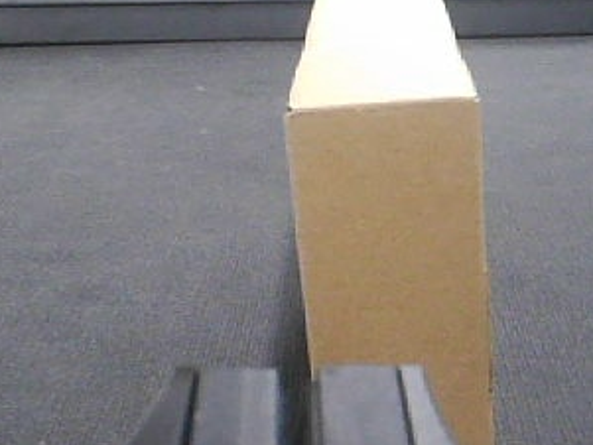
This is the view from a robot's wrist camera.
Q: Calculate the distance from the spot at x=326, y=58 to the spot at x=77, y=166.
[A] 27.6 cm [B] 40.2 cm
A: B
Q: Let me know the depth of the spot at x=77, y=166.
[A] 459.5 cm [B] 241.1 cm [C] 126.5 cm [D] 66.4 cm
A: D
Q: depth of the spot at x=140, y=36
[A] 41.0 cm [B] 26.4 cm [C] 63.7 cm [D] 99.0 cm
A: D
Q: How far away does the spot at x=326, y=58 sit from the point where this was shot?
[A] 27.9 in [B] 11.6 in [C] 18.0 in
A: B
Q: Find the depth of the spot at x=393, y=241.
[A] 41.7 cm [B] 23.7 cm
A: B
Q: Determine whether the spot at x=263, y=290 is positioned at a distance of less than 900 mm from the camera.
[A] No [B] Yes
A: B
